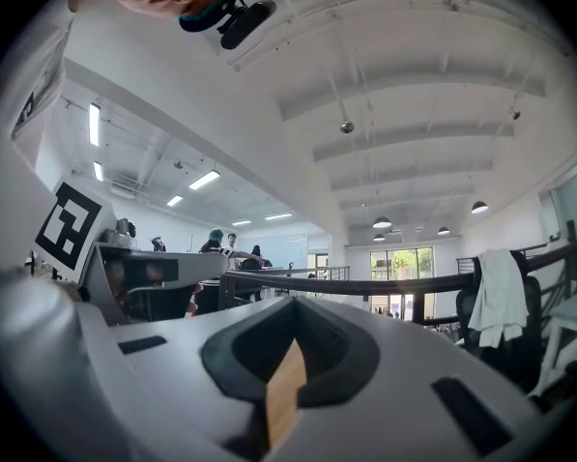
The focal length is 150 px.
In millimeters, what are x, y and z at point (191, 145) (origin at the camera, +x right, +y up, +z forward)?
(-965, 832, 1176)

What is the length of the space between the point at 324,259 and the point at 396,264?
3.198 meters

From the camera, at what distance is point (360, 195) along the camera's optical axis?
15.637 feet

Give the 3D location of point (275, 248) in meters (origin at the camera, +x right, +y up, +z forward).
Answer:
(-0.476, -0.678, 5.507)

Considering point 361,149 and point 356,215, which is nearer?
point 361,149

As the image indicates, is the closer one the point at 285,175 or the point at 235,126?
the point at 235,126

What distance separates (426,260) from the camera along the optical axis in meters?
4.646

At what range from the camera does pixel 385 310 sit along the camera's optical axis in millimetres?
4685

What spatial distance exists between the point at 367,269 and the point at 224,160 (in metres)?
6.272

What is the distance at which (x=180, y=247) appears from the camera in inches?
187.31

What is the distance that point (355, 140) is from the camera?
2.772m

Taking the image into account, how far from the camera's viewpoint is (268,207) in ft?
17.991

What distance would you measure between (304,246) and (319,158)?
3.085 m

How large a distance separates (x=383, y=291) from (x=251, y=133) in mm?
2075

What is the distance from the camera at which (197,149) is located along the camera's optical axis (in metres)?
1.241

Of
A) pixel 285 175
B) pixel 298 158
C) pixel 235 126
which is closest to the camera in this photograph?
pixel 235 126

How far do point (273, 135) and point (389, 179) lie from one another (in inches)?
138.50

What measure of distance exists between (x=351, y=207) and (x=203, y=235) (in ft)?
19.718

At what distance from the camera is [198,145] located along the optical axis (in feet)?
3.898

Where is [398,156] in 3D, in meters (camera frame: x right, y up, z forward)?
(2.760, 1.878, 2.862)

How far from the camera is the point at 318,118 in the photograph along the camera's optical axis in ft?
7.505

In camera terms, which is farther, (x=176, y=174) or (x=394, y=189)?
(x=394, y=189)

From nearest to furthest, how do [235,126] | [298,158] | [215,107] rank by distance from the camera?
[215,107], [235,126], [298,158]
